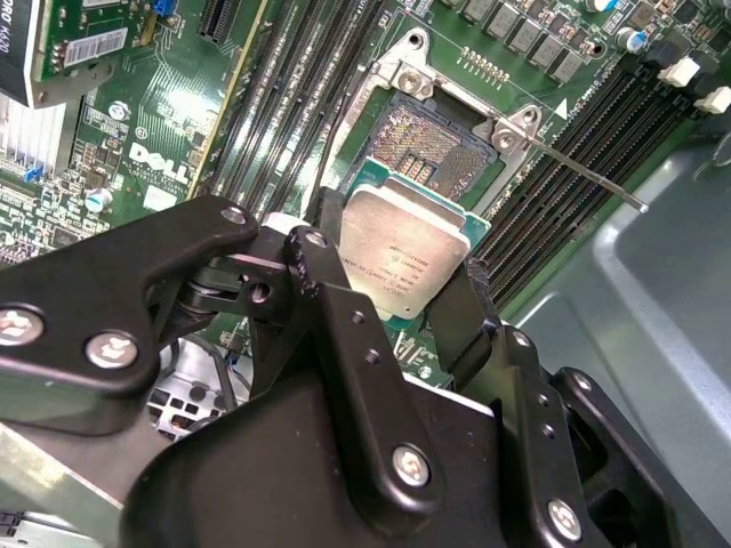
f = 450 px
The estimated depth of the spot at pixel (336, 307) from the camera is 9 centimeters.
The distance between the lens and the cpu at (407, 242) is 14 centimeters.
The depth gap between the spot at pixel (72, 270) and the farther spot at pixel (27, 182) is 14 centimeters.
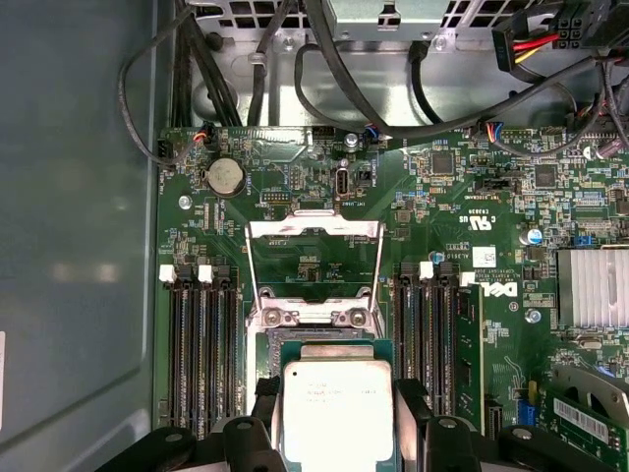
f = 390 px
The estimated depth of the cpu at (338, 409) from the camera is 15 centimeters.
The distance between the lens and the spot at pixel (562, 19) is 15 centimeters.
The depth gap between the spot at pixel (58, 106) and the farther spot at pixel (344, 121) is 10 centimeters.
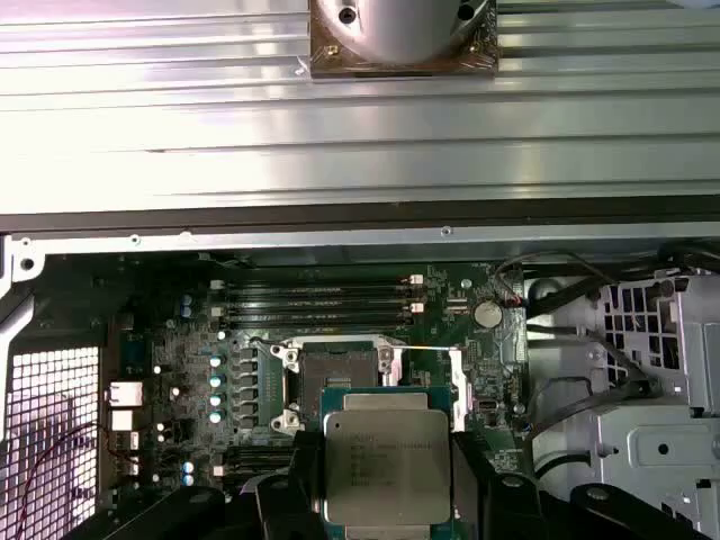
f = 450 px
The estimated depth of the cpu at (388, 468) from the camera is 15 centimeters.
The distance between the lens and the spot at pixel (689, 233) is 19 centimeters.
